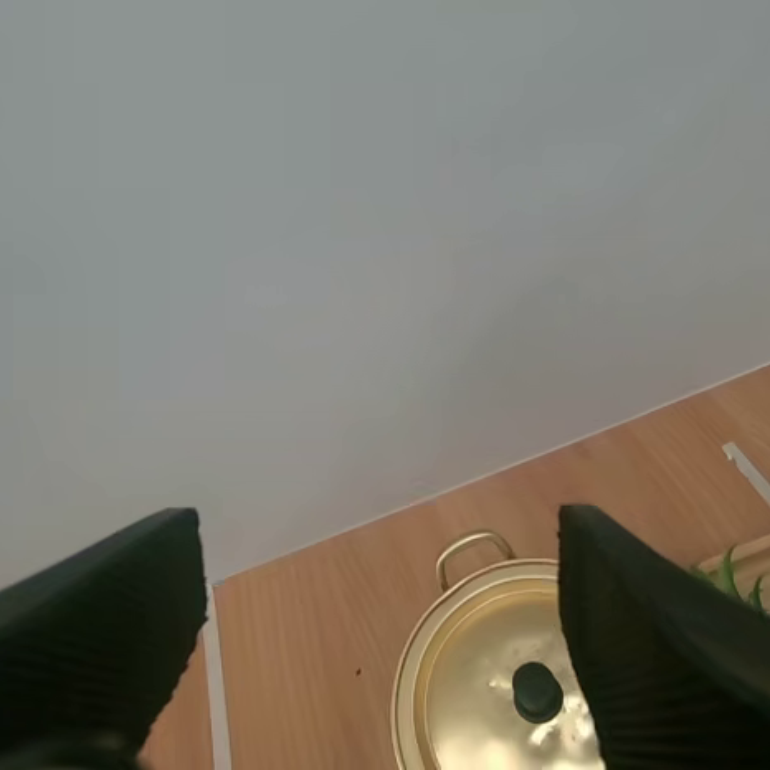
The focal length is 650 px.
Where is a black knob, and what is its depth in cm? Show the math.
Pixel: (537, 691)
Endpoints: (537, 663), (537, 722)
Apparent size = 722 - 663 = 59 px
Actual size ≈ 3.3 cm
Distance = focal length · actual size / apparent size = 650 · 3.3 / 59 = 36.4 cm
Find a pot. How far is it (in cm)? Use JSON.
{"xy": [486, 691], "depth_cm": 37.1}
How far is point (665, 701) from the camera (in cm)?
7.1
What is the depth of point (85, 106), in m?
0.259
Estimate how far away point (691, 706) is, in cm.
6.5
